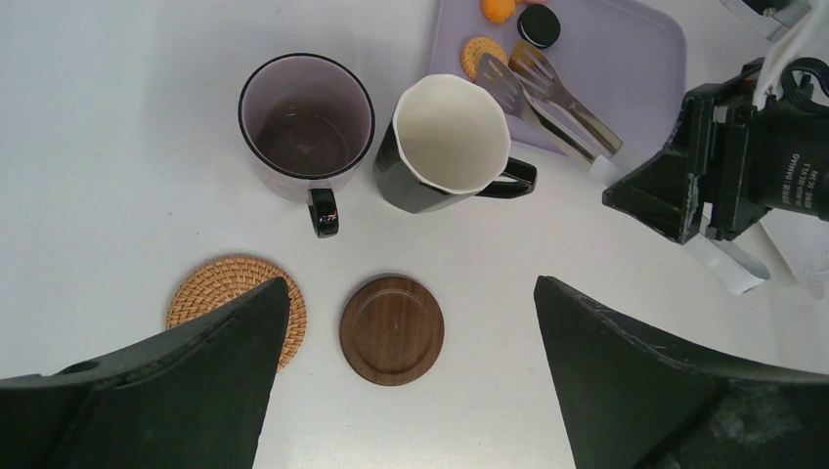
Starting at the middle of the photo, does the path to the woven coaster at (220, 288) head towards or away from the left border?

towards

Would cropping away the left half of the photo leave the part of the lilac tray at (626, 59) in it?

yes

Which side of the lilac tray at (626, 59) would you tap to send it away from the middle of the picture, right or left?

left

